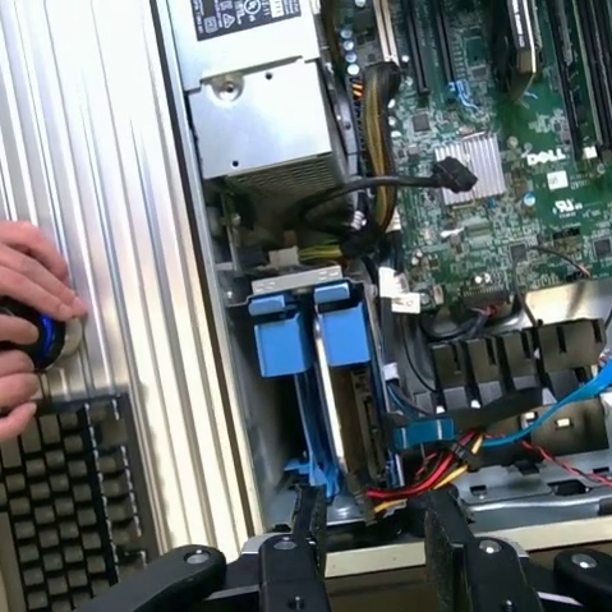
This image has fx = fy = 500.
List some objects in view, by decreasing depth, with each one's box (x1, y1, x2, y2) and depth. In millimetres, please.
1. silver heat sink: [434, 134, 507, 206], 358 mm
2. black power connector cable: [289, 157, 478, 225], 299 mm
3. red wire: [367, 454, 454, 501], 202 mm

